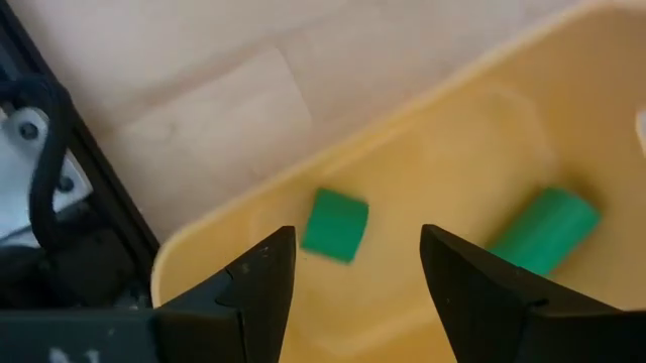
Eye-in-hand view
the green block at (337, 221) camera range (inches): 7
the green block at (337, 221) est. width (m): 0.03
